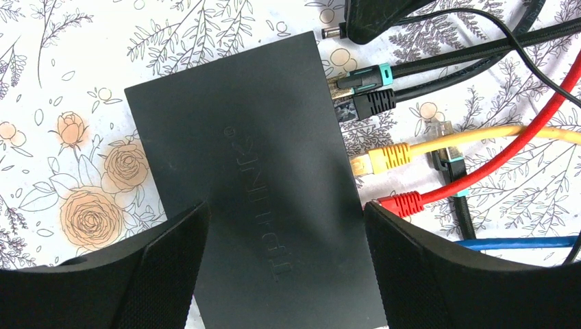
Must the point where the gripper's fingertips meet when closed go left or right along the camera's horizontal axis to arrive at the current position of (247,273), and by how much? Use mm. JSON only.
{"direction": "left", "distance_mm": 21}

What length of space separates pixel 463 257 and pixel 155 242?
0.289 ft

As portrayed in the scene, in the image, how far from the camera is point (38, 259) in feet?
0.600

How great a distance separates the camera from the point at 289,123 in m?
0.148

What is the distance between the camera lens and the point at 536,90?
16.9cm

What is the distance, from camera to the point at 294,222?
0.152 metres

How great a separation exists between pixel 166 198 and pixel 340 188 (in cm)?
9.0

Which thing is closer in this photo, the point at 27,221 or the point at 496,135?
the point at 496,135

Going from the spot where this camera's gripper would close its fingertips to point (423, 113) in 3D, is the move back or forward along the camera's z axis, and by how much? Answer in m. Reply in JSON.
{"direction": "forward", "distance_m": 0.022}

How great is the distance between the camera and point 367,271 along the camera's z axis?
6.08 inches

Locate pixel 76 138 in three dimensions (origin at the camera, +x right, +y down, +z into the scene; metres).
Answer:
(-0.129, -0.017, 0.175)

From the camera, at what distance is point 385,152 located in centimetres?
15.6

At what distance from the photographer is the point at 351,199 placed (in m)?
0.151

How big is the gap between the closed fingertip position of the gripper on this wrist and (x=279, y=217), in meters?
0.009

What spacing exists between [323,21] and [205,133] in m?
0.092

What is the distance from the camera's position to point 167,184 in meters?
0.151

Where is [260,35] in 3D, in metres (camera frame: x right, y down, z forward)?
(-0.018, -0.076, 0.168)

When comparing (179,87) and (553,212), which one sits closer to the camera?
(179,87)

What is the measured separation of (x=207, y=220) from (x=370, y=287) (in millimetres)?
92

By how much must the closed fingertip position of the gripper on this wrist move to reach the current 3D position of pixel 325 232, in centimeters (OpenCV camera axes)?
(1.9, 1.5, 0.3)

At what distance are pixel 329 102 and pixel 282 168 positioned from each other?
0.041 meters

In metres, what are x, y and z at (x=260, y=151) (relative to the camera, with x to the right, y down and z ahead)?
(-0.016, -0.008, 0.149)

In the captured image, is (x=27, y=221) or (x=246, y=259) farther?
(x=27, y=221)

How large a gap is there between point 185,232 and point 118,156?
0.094m

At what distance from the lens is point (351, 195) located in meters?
0.151
